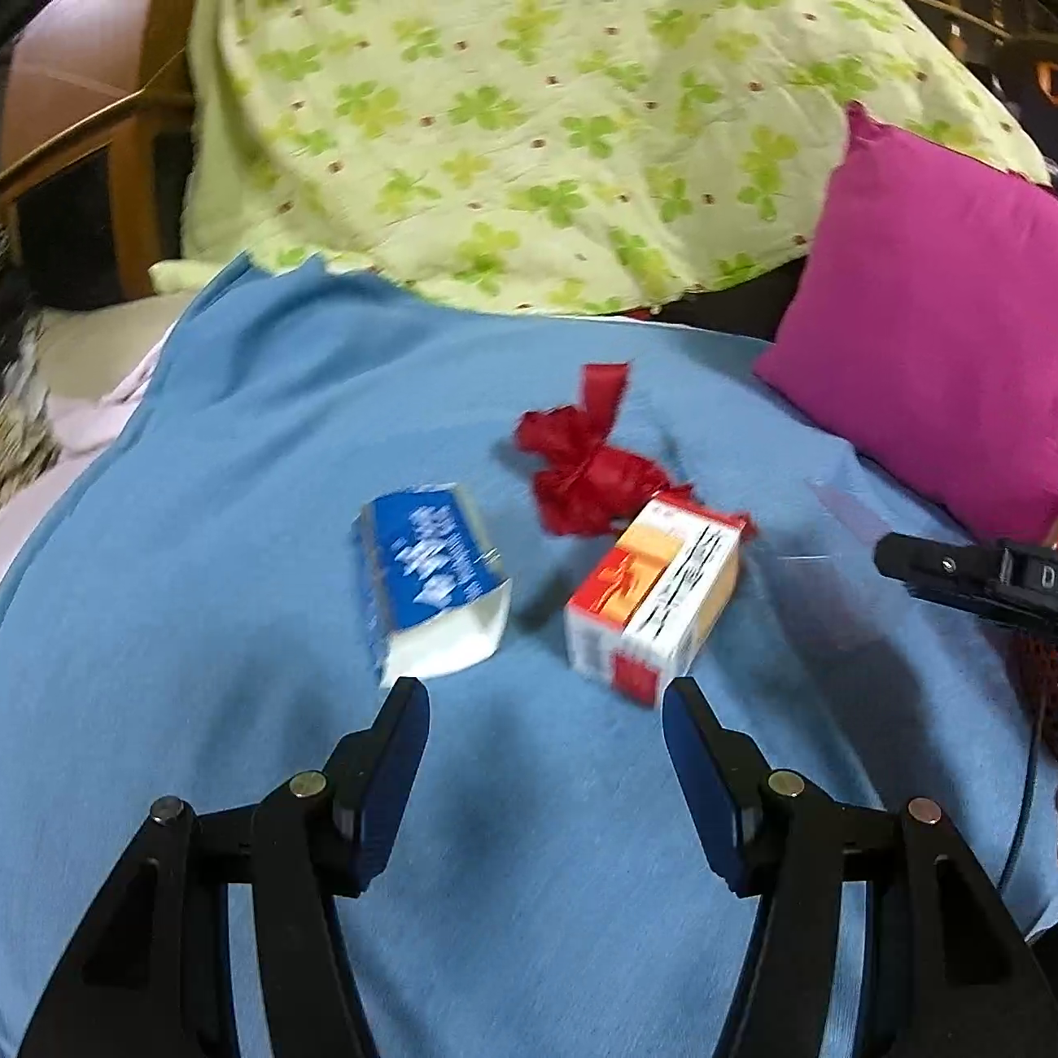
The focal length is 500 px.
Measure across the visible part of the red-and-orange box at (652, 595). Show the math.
Physical span ≈ 9.1 cm
Endpoints: (601, 680), (704, 509)
Apparent span = √((704 − 601)² + (680 − 509)²) = 200 px
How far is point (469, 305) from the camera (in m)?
0.65
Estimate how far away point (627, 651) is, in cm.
19.0
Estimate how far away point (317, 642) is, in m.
0.23
